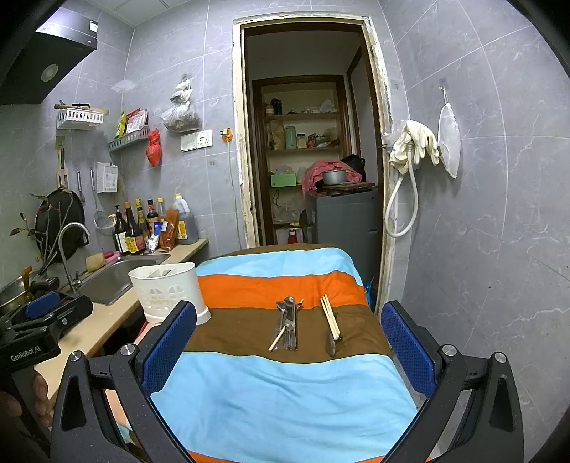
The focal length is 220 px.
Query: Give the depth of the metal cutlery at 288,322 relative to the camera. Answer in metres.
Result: 0.416 m
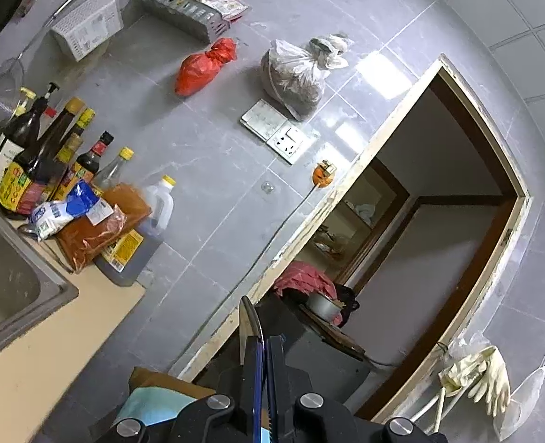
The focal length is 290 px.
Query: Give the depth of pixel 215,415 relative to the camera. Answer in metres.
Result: 0.065 m
